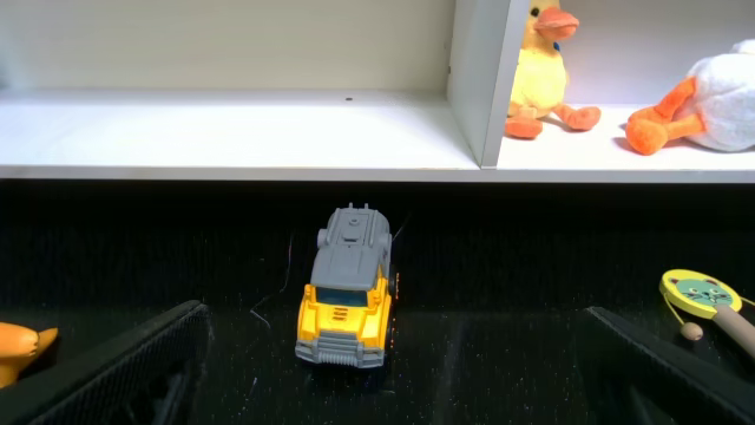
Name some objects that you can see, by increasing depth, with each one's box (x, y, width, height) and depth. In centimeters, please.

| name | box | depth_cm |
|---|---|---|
| yellow toy truck | [295, 204, 103, 164] | 23.7 |
| yellow rattle drum | [659, 269, 96, 89] | 27.9 |
| white plush toy | [626, 40, 129, 115] | 29.3 |
| orange toy | [626, 77, 79, 78] | 29.5 |
| white shelf | [498, 105, 257, 78] | 30.7 |
| yellow duck plush | [505, 0, 95, 139] | 33.2 |
| white shelf | [0, 91, 479, 90] | 34.2 |

